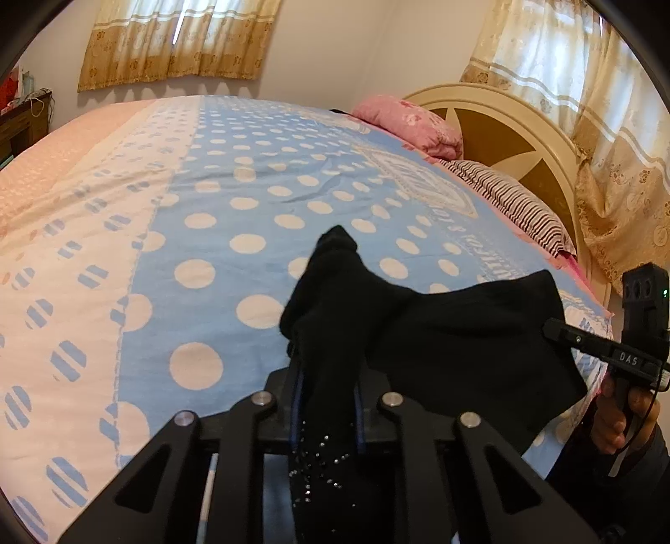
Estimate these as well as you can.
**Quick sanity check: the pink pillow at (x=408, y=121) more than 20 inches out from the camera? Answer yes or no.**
Yes.

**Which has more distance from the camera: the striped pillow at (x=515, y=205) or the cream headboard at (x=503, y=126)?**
It would be the cream headboard.

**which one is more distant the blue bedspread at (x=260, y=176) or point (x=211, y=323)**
Looks like the blue bedspread at (x=260, y=176).

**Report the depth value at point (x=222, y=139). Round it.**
16 inches or so.

